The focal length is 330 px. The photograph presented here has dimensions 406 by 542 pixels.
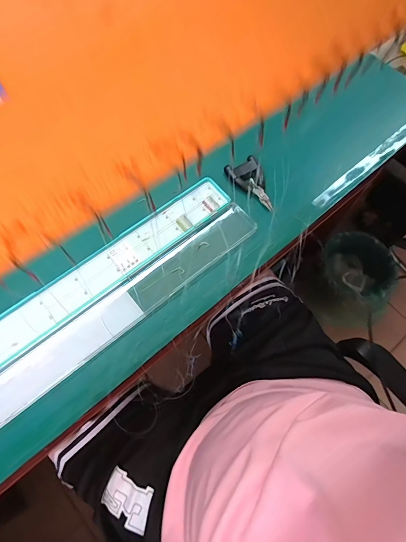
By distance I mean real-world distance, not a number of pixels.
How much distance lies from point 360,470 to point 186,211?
359 millimetres

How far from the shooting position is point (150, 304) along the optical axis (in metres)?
0.429

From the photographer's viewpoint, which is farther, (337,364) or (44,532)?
(44,532)

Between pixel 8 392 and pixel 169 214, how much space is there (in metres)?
0.296

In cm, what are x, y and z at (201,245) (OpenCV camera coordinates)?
(-0.2, -3.5, 46.3)

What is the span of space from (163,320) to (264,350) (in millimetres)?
227

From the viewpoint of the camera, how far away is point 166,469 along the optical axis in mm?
489

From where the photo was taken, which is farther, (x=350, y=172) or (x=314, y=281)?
(x=314, y=281)

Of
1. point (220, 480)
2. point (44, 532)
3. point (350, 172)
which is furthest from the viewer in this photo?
point (44, 532)

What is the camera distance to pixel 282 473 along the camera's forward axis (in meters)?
0.277

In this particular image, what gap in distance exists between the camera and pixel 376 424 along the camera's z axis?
31.2cm

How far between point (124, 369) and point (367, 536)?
0.903 ft

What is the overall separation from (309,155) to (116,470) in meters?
0.741

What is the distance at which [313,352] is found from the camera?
0.544 metres

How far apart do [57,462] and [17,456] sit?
7.98 inches

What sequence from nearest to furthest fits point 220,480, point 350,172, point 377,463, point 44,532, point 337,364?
point 377,463 → point 220,480 → point 337,364 → point 350,172 → point 44,532

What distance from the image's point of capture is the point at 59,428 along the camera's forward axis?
36.7 cm

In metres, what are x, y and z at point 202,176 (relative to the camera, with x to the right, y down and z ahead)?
(0.000, -0.146, 0.509)

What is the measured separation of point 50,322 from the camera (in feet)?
1.354

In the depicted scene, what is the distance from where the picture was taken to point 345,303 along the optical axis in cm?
99.0

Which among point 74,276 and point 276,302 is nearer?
point 74,276

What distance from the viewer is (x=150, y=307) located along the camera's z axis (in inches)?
16.85

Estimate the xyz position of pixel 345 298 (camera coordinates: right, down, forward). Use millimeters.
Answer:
(422, 83, 983)
